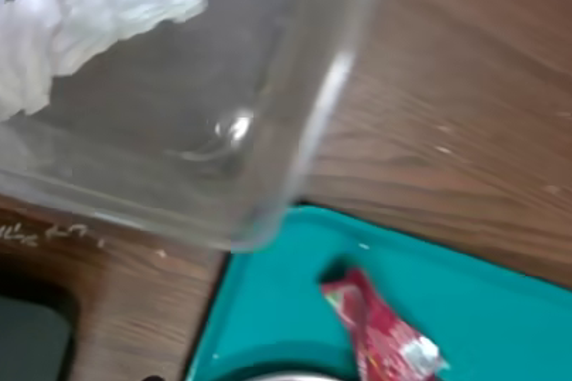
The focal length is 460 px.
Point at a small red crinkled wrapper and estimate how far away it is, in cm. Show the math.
Location: (384, 342)
Edge pixels: (356, 364), (414, 328)
Size in the image = √((414 - 356)² + (364 - 328)²) = 68 px
Actual size ≈ 5.1 cm
Depth = focal length × actual size / size in the image = 460 × 5.1 / 68 = 34.5 cm
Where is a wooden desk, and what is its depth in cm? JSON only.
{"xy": [525, 109], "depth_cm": 31.7}
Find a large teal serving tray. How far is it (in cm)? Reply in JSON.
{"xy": [541, 357], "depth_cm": 38.6}
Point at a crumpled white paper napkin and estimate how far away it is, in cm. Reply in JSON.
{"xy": [2, 38], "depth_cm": 23.0}
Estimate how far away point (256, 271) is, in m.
0.312
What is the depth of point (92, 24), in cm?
23.6
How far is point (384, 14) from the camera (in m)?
0.280
